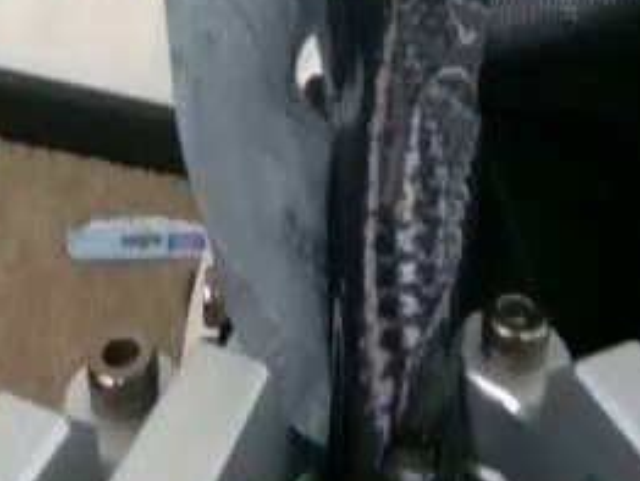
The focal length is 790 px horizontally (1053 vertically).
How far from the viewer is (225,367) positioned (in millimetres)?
88

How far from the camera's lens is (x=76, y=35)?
518mm

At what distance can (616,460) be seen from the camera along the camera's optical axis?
3.11 inches

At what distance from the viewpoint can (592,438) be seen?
0.082 m

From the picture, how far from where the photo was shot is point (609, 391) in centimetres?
8.1

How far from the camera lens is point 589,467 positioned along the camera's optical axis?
83 millimetres

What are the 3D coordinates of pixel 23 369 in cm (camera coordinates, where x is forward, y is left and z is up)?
(50.7, 19.1, -6.2)

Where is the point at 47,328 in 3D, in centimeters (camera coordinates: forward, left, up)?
(52.7, 18.3, -4.4)

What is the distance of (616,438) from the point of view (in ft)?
0.258

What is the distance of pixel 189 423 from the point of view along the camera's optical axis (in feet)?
0.265

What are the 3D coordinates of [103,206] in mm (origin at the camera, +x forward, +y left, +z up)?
(589, 163, 19)

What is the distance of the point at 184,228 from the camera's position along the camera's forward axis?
1.993ft
